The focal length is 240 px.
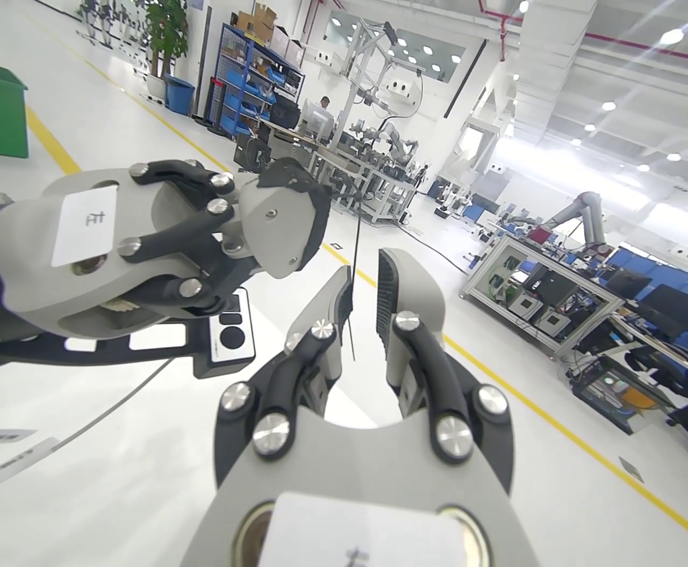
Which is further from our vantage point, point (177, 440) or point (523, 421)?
point (523, 421)

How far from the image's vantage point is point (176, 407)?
0.339m

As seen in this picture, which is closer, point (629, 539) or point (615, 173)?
point (629, 539)

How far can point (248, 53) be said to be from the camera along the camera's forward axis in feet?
13.727

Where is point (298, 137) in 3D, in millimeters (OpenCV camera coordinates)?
(-1067, -2065, 3860)

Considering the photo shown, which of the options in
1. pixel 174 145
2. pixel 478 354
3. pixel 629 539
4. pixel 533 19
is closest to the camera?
pixel 629 539

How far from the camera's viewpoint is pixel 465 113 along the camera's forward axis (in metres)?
5.653

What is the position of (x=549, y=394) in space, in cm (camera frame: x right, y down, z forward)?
(161.6, 113.2, 210.3)

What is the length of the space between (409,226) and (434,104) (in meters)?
3.241

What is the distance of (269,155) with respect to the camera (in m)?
3.649

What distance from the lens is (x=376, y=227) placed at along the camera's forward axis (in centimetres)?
403.4

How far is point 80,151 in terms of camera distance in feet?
6.574

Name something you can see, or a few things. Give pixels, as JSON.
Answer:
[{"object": "zip tie", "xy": [356, 235]}]

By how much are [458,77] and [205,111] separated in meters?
5.499

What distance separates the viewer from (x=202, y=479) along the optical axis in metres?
0.292

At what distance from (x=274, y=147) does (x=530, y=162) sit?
6.066 m

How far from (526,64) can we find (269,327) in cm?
675.0

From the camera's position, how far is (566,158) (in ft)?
18.836
